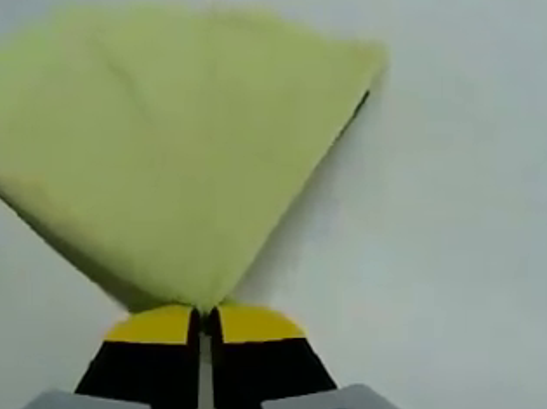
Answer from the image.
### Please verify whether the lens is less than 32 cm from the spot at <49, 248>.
Yes.

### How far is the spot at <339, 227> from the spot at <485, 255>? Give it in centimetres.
7.0

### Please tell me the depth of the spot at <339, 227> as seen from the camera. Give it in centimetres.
16.0

